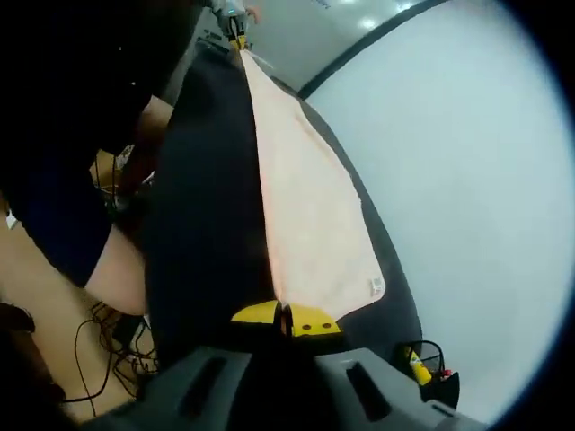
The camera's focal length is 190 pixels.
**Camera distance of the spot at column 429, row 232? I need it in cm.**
It's 50.7 cm away.

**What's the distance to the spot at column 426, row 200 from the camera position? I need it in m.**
Somewhere near 0.527 m.

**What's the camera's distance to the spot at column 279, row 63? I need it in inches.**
I'd estimate 33.3 in.

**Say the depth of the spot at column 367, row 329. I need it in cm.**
It's roughly 24.6 cm from the lens.

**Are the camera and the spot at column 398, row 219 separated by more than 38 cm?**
yes

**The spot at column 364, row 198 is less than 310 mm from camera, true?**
no

